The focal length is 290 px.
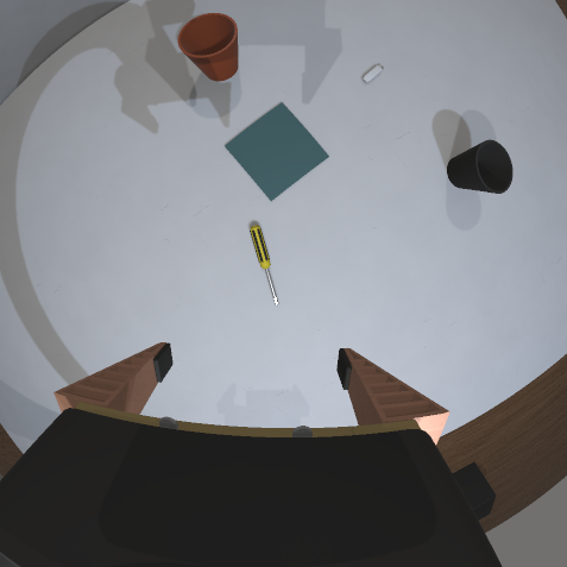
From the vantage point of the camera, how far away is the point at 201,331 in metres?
0.40

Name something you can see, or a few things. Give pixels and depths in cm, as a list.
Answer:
- cup (210, 41): 26.6 cm
- screwdriver (263, 256): 36.0 cm
- plug (372, 73): 30.6 cm
- tile (276, 151): 33.7 cm

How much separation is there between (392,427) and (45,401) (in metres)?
0.71

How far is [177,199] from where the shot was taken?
35.3 centimetres

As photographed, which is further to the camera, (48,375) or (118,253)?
(48,375)

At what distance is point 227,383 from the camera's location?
1.381 feet

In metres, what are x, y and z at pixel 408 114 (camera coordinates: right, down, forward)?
(0.178, -0.236, 0.327)

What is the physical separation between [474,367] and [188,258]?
1.705ft

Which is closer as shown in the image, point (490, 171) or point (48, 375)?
point (490, 171)

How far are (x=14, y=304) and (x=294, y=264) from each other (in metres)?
0.55

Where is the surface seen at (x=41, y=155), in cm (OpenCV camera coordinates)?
(-40.9, -21.8, 32.3)

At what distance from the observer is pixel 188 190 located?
1.151 feet

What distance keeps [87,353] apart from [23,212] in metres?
0.29

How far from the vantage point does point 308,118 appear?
330 mm

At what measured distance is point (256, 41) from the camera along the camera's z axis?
0.978ft

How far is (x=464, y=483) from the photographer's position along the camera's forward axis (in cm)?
141.7

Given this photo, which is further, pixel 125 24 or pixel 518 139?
pixel 518 139

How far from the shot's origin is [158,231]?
0.36 meters
